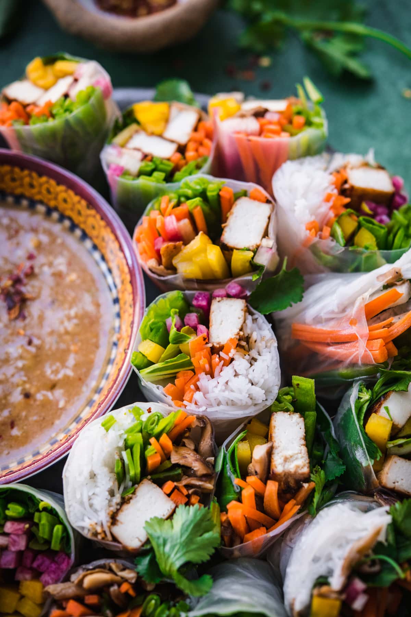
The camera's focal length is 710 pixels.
From the camera, how far is the cilantro leaf at column 183, row 545? Measure in millimeters. Just the number.
=> 238
Next, the distance between the fried tofu piece at column 288, row 451 and the julienned carrot at column 381, row 302. Measure in millimeters. Just the number.
=> 67
The cilantro leaf at column 183, row 545 less wide than 40 mm? (yes/no)
=> Yes.
the fried tofu piece at column 288, row 451, width
Measure in millimeters. Just the number.
=> 13
Tell me how far into the scene the fried tofu piece at column 288, row 451 sits, measured from the camera. Measure in millimeters. Just the number.
=> 254
How long is the fried tofu piece at column 288, row 451 please? Measure in millimeters. Just the number.
=> 29
